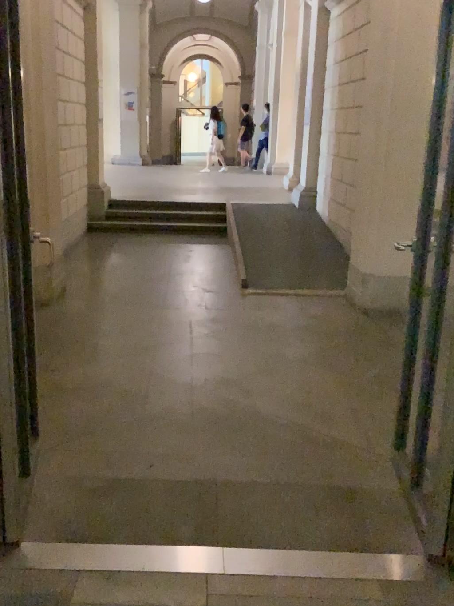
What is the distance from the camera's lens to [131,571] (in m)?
2.44

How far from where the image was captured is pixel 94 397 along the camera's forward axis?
3964mm

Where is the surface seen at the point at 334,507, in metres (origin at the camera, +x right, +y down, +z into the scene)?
(0.44, 0.84, 2.92)

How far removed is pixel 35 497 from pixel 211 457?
2.79ft

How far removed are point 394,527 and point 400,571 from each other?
0.28m

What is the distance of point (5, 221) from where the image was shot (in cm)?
230

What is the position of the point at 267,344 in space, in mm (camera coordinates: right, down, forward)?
(286, 290, 4970)

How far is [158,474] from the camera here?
3138 millimetres

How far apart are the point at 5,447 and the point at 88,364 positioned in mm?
2009

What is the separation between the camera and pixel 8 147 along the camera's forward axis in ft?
7.37

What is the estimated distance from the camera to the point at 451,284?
2440 mm

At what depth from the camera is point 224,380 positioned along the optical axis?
4.28m

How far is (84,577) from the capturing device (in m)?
2.40

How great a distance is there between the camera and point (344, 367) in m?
4.60

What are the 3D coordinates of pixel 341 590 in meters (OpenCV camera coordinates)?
(0.39, 0.98, 2.40)
